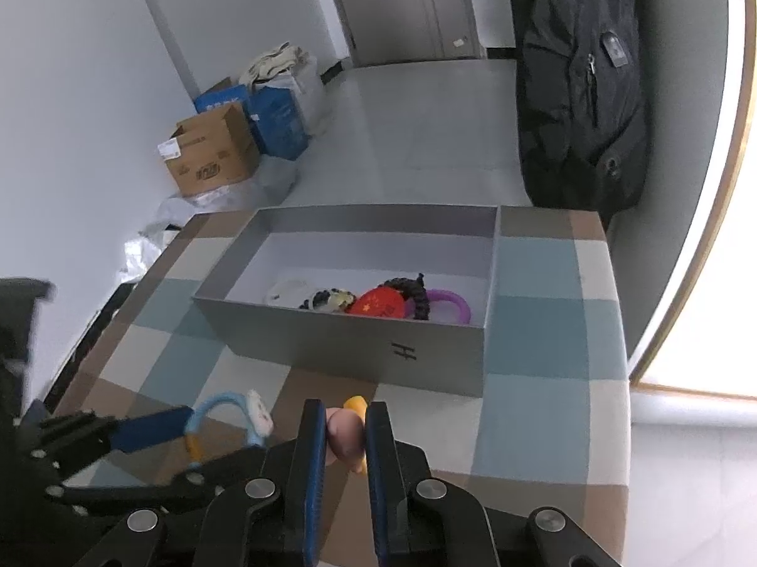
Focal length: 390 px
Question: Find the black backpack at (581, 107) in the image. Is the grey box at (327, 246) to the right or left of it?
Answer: Left

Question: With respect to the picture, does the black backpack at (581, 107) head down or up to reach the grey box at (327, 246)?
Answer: Down

